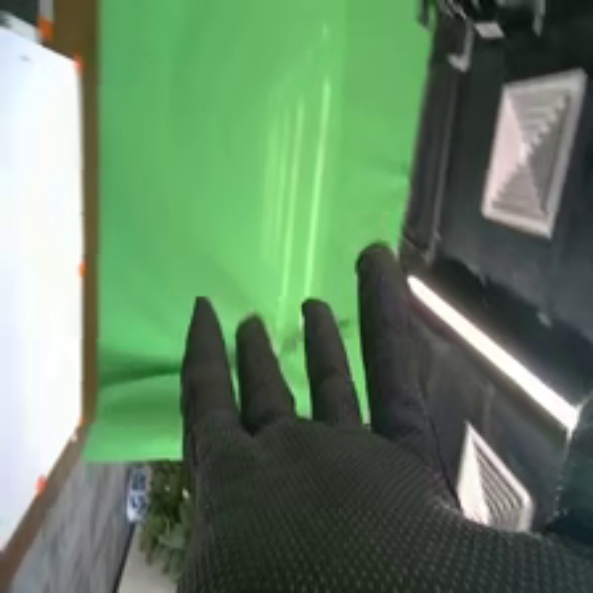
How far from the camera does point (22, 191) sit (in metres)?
0.31

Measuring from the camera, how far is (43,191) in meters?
0.35

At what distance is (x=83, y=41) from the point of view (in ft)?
1.36

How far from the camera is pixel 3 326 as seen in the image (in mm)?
303

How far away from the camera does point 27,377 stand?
0.34 metres

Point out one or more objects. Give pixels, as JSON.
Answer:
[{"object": "green cloth", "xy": [226, 160]}]

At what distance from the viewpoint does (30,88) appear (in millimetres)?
316

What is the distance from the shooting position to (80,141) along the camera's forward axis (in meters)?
0.42
